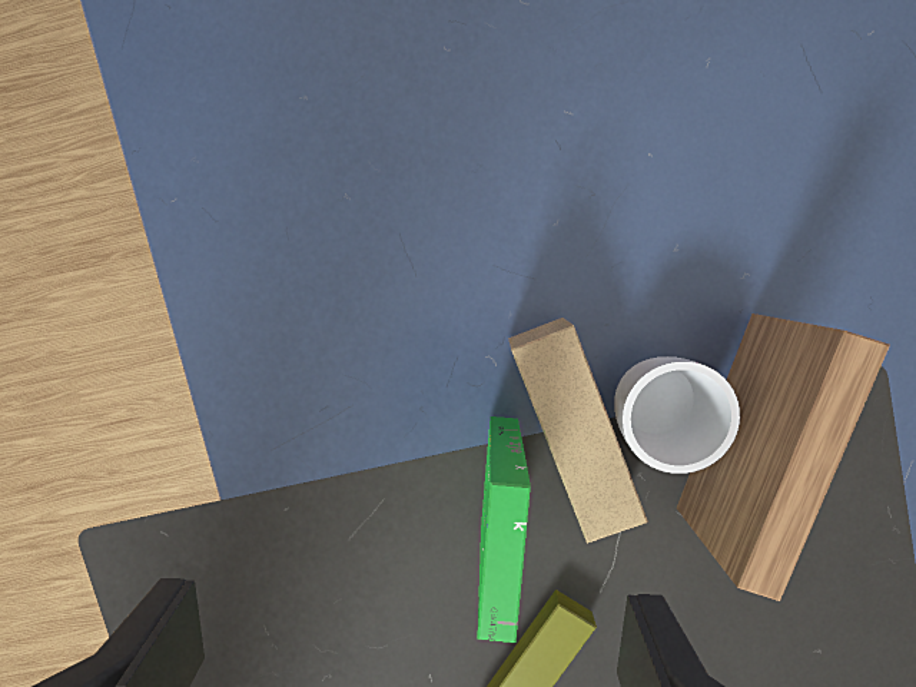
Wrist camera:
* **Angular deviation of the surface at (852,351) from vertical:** 90 deg
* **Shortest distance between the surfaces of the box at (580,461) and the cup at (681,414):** 0.4 centimetres
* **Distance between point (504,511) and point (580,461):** 6.4 centimetres
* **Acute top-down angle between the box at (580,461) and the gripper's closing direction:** 66 deg
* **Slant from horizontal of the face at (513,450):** 90 deg
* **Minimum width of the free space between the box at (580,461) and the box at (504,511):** 1.0 centimetres
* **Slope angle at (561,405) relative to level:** 0 deg
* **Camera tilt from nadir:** 8 deg
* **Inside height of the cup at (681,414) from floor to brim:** 3.5 centimetres
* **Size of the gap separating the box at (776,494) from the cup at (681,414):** 0.4 centimetres
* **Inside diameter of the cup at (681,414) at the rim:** 4.4 centimetres
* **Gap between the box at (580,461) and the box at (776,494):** 2.7 centimetres
